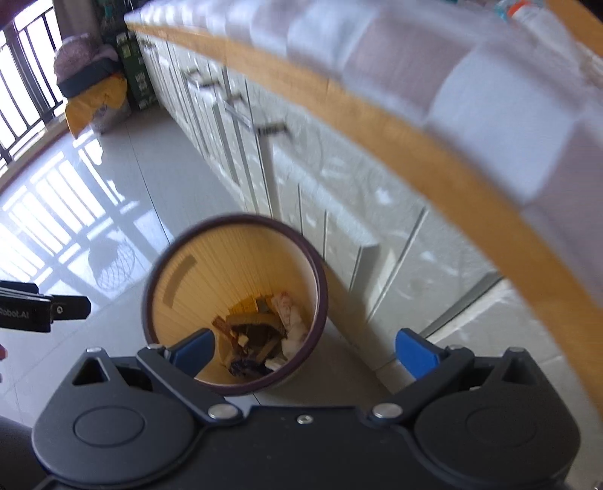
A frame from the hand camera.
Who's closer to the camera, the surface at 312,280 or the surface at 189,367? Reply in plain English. I'd say the surface at 189,367.
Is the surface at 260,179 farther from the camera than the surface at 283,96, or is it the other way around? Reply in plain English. Farther: the surface at 260,179
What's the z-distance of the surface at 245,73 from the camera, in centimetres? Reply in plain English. Approximately 17cm.
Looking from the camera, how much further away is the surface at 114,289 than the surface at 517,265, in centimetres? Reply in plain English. By about 55cm.
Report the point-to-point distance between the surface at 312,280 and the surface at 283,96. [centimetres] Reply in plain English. About 25cm.
